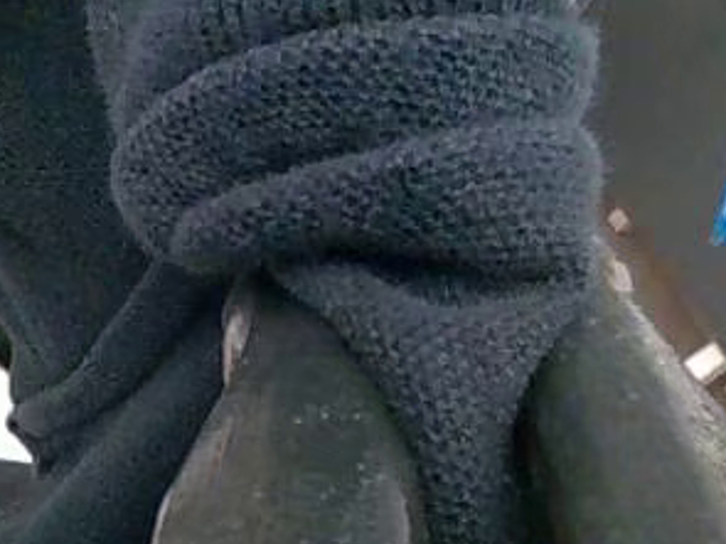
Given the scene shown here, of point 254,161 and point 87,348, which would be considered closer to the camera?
point 254,161

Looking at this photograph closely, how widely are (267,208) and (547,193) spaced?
19 millimetres

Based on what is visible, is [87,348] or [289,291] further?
[87,348]

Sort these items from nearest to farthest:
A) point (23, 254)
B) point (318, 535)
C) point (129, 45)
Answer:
1. point (318, 535)
2. point (129, 45)
3. point (23, 254)

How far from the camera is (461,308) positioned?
0.213ft

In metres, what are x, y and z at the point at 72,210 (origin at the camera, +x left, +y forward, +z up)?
(0.038, 0.126, 0.008)

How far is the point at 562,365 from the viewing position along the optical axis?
0.07 m

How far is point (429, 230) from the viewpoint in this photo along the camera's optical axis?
0.06 m

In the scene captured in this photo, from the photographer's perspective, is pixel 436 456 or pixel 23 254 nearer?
pixel 436 456

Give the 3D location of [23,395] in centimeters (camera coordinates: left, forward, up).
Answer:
(5.7, 16.2, -2.1)

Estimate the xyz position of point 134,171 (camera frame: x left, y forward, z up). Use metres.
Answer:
(0.017, 0.073, 0.008)

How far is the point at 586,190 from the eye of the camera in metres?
0.07

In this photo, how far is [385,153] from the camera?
0.07 m

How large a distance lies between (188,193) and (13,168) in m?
0.06

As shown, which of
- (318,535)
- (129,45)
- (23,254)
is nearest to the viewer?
(318,535)

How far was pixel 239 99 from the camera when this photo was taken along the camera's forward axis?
0.07 metres

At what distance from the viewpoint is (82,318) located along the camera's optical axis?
139mm

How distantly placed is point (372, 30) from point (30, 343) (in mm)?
102

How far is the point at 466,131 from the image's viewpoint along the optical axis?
66mm

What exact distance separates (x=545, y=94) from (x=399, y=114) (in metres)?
0.01

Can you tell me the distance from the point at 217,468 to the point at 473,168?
25 millimetres

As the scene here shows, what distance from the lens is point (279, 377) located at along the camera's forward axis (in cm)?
6.2

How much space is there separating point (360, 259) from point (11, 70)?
6.4 cm
